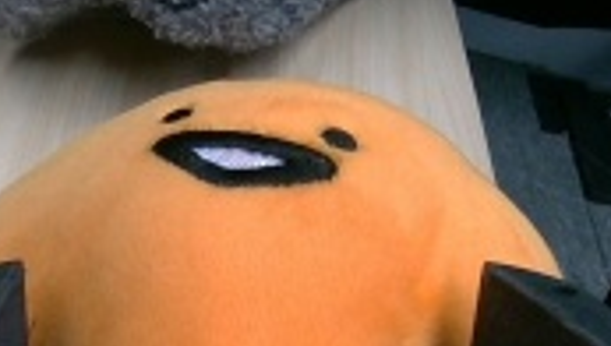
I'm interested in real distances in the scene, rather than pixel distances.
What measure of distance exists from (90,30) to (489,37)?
1.341 meters

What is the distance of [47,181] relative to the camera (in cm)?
12.3

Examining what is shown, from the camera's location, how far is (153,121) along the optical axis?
0.425ft

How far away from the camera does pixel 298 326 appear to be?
90 mm

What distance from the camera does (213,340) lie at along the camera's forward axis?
8.6cm

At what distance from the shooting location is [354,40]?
1.071 feet

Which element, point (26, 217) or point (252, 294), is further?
point (26, 217)

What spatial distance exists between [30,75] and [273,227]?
199 mm

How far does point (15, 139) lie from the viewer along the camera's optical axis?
24.3cm

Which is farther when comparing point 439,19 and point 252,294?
point 439,19

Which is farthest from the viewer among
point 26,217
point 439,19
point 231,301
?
point 439,19

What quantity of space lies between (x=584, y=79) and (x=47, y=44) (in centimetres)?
144.0

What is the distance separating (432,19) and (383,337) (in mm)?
272

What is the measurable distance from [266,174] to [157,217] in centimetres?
1.7

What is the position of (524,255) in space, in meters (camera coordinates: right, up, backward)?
(0.035, -0.014, -0.132)

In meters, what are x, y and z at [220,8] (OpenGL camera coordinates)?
(-0.026, 0.049, -0.238)

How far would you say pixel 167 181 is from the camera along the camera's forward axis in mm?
101

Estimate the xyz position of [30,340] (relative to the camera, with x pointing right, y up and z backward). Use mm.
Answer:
(-35, -22, -94)

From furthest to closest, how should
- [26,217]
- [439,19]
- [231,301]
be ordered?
[439,19] → [26,217] → [231,301]

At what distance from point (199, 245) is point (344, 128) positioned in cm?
4.4

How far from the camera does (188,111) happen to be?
0.436 ft

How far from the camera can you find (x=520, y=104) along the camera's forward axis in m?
1.526

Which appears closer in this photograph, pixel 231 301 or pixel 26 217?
pixel 231 301
